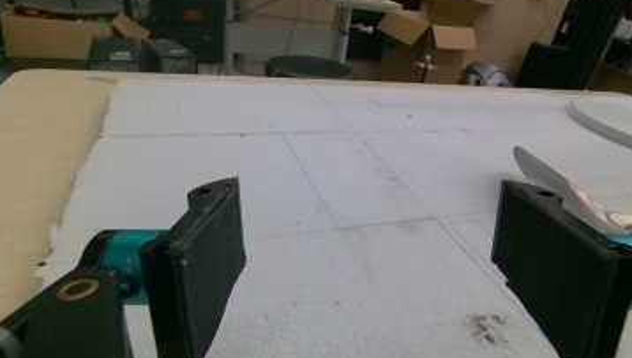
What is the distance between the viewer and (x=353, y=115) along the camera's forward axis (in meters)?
0.38

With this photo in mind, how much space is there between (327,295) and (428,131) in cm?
23.7

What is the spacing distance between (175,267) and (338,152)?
24.2cm

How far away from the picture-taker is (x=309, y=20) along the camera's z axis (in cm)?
218.0

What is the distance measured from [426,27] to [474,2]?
18.53 inches

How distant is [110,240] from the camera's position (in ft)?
0.26

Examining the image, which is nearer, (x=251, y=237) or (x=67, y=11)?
(x=251, y=237)

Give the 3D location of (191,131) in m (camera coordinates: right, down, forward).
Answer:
(-0.097, -0.037, 0.304)

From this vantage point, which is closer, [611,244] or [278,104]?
[611,244]

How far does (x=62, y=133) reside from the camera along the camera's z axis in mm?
318

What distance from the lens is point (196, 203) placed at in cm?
8.7

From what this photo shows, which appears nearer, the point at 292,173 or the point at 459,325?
the point at 459,325

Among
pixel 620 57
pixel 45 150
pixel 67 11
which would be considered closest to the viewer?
pixel 45 150

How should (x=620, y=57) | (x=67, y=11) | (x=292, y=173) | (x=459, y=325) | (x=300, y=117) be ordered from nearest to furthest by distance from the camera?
(x=459, y=325) → (x=292, y=173) → (x=300, y=117) → (x=67, y=11) → (x=620, y=57)

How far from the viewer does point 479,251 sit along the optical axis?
0.21 metres

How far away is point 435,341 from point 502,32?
11.058 feet

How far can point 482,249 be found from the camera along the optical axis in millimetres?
216

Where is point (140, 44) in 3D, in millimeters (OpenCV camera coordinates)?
(-765, -586, 1708)

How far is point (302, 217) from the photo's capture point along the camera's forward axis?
0.22m

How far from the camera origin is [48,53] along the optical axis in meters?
2.07

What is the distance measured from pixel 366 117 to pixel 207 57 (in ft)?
8.01

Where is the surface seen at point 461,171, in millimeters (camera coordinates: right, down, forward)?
(115, -6, 298)

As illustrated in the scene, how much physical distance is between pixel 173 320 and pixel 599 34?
170.3 centimetres
